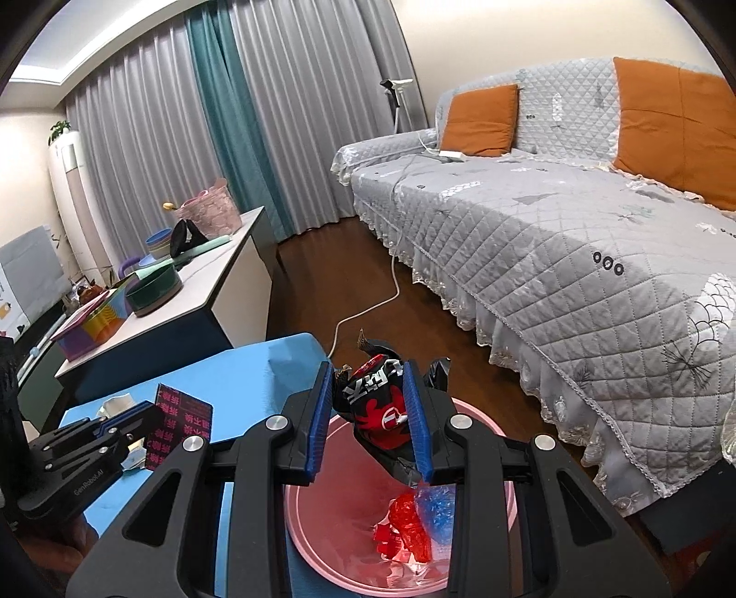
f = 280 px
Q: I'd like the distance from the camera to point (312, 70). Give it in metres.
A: Looks like 1.617m.
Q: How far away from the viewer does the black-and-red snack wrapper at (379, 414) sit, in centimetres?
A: That's 11.5cm.
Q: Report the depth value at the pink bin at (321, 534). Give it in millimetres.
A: 250mm.
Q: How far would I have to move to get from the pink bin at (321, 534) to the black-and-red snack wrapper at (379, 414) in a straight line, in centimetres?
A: 27.3cm or so.
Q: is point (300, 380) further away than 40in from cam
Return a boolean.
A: False
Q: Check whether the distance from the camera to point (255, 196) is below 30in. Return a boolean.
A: False
